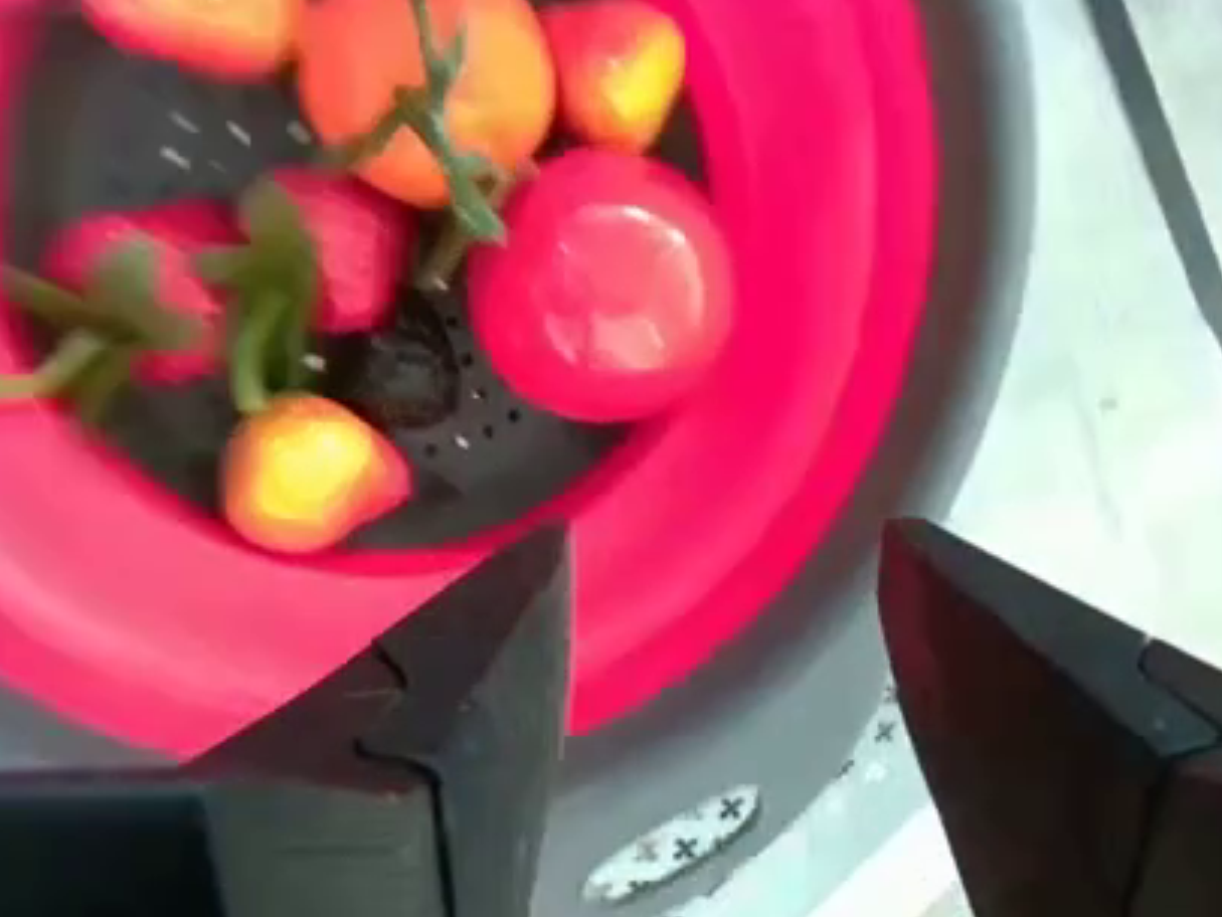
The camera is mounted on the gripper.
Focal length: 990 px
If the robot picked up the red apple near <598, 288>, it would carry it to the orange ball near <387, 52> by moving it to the left in the frame.
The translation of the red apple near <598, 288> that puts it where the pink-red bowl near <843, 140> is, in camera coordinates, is 0.047 meters to the right, 0.030 meters up and 0.008 meters forward.
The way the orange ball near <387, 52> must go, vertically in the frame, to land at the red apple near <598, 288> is down.
